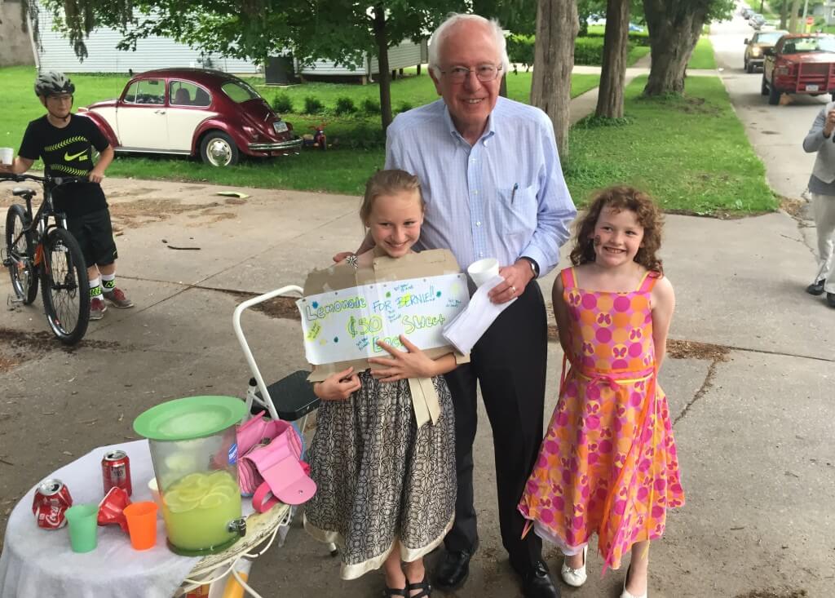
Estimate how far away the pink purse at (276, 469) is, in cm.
207.6
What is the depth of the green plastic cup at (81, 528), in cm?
180.0
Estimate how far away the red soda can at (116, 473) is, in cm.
201.8
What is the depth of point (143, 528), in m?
1.816
